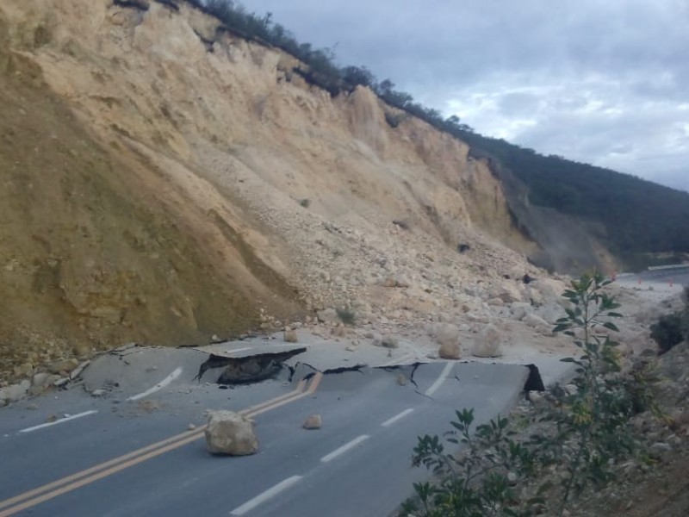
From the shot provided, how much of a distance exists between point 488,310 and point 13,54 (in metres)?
12.8

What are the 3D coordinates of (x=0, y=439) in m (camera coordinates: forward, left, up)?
(7.64, 3.51, -1.85)

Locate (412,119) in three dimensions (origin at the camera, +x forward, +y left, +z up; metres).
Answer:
(33.72, -3.08, 6.26)

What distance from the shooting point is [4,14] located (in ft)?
53.7

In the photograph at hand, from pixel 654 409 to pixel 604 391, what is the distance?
246 millimetres

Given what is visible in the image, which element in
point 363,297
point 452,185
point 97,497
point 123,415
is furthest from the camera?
point 452,185

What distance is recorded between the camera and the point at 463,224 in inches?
1282

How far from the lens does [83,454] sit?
7.14m

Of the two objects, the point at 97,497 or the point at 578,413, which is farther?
the point at 97,497

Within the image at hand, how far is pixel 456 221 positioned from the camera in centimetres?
3172

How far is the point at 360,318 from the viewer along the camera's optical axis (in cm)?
1644

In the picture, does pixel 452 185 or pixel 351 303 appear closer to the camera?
pixel 351 303

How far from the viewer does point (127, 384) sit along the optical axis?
9.99m

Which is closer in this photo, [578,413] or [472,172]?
[578,413]

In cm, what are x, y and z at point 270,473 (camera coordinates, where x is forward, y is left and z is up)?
(676, 66, -194)

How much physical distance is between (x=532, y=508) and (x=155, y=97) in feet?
55.8

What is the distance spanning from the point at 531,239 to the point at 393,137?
1013cm

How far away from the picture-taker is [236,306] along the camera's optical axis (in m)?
14.6

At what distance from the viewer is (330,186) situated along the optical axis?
81.5 feet

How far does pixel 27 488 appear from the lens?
620 cm

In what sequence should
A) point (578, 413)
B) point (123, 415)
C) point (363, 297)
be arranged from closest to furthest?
point (578, 413) < point (123, 415) < point (363, 297)

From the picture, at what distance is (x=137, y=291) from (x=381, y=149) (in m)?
19.3

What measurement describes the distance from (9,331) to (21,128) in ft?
15.5
